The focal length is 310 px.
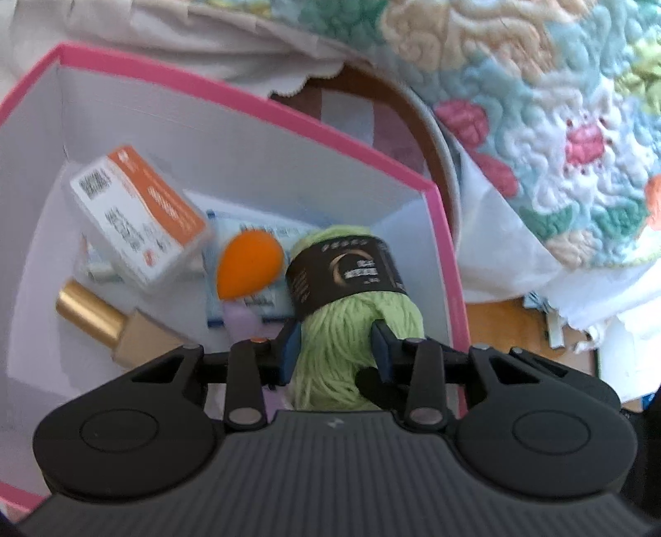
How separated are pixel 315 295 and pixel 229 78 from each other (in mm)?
211

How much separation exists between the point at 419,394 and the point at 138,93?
0.186 m

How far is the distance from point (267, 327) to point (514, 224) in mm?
228

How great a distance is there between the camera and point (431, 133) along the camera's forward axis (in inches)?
8.60

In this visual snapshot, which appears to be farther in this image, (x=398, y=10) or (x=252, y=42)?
(x=252, y=42)

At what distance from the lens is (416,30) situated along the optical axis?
0.482 ft

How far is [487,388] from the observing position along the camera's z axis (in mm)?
66

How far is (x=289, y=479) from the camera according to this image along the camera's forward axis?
0.043 meters

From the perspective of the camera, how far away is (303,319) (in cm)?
14.5

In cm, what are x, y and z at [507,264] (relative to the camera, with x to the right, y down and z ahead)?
(17.9, 1.0, 28.0)

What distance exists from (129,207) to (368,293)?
0.429 ft

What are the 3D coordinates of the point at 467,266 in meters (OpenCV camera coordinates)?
(0.137, 0.012, 0.294)

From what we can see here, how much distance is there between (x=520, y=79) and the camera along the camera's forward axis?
143 millimetres

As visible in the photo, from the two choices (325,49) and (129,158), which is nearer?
(129,158)

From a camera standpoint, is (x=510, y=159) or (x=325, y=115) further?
(x=325, y=115)

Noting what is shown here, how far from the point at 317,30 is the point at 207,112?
0.099 meters

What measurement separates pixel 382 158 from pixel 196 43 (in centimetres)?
16.8

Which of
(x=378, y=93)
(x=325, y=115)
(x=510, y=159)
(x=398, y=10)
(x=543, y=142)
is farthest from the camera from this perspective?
(x=325, y=115)

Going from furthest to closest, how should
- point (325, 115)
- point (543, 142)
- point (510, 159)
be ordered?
point (325, 115)
point (510, 159)
point (543, 142)

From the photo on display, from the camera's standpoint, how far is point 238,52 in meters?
0.201

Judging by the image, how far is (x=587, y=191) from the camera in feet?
0.621

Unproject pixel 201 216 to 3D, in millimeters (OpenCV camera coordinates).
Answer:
(-74, -22, 161)

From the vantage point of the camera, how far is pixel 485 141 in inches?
7.88
